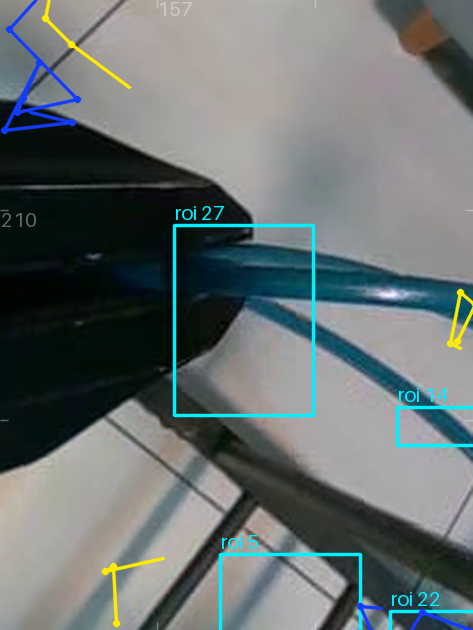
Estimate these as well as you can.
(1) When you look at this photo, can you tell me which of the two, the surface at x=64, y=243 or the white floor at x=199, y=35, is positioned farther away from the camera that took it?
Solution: The white floor at x=199, y=35 is further.
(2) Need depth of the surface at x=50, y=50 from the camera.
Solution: The camera is 28.8in from the surface at x=50, y=50.
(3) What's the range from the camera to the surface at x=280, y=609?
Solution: The depth is 31.0in.
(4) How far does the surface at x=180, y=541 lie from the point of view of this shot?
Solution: That's 29.6in.
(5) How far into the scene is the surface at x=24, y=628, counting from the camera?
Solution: Roughly 27.5in.
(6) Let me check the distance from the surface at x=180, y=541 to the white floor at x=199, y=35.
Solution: About 17.6in apart.
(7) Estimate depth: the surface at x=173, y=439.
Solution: About 29.7in from the camera.
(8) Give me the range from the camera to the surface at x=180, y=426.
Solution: Estimated at 27.3in.
